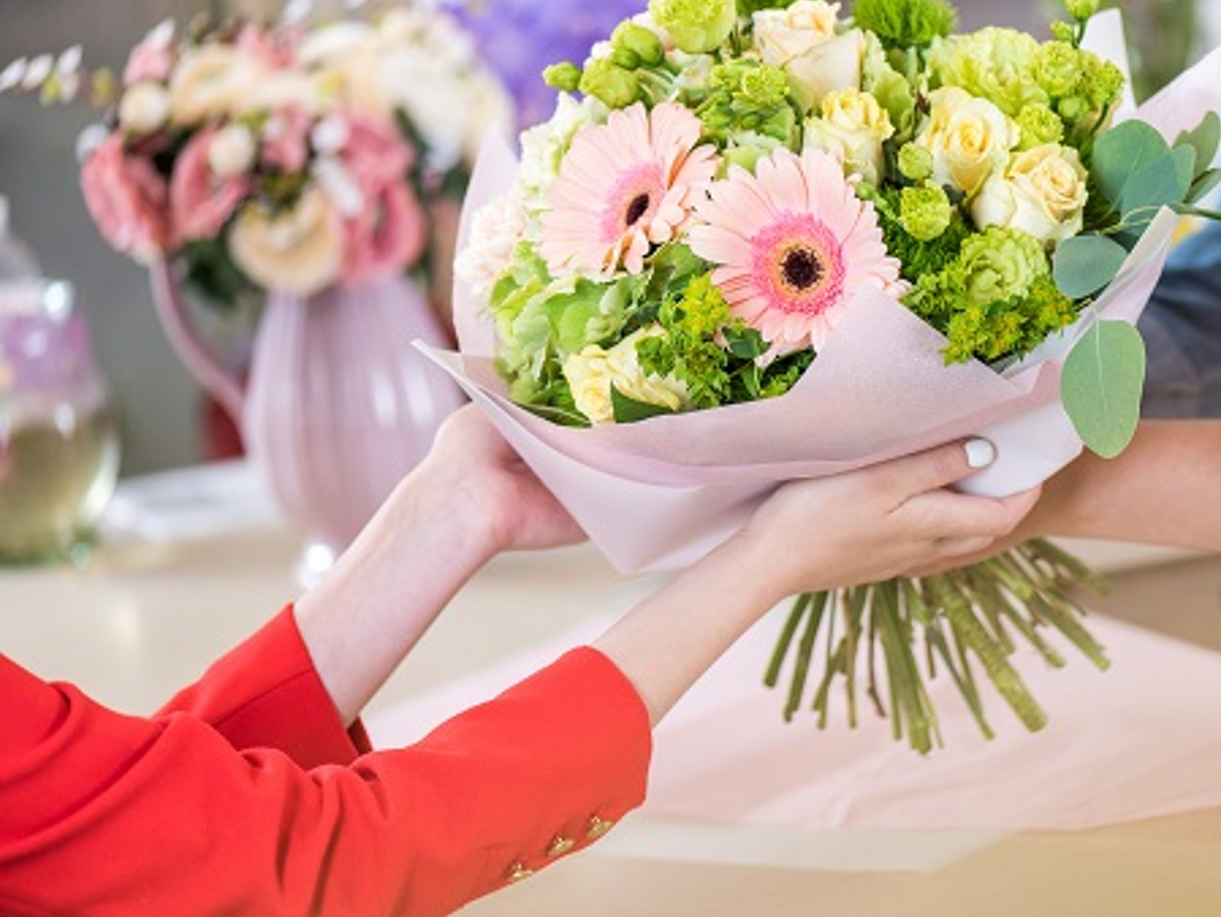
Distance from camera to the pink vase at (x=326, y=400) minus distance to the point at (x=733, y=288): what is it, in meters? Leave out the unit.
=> 0.86
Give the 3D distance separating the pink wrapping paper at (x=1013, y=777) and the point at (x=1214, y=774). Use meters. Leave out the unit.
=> 0.11
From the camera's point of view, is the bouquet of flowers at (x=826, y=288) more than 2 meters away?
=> Nope.
